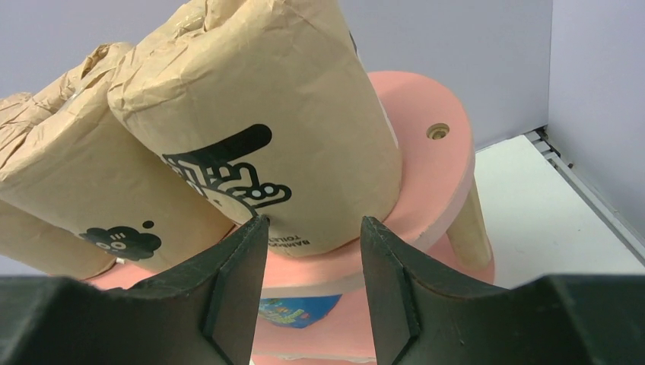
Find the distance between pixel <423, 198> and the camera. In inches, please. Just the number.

6.7

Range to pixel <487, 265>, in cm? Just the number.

29.1

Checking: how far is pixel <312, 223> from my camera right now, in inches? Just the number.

6.1

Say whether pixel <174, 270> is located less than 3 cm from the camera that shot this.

No

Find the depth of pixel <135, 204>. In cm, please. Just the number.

17.4

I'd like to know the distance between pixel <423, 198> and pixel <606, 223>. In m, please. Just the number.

0.445

